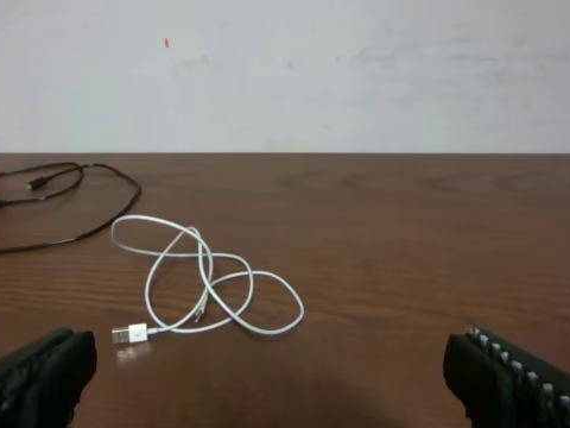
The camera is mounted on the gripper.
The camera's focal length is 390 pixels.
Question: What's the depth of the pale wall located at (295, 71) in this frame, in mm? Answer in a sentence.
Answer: The distance from the camera to the pale wall located at (295, 71) is 562 mm.

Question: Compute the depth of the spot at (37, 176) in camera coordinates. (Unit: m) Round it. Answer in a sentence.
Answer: The z-distance from the camera to the spot at (37, 176) is 0.57 m.

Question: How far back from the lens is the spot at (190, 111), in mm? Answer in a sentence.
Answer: The spot at (190, 111) lies at roughly 599 mm from the camera.

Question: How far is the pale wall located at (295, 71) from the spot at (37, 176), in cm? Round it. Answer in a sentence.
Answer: The actual distance between the pale wall located at (295, 71) and the spot at (37, 176) is close to 42 cm.

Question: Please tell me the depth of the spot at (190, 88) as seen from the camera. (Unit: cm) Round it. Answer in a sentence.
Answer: The distance between the lens and the spot at (190, 88) is 58 cm.

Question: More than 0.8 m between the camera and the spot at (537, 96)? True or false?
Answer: False.

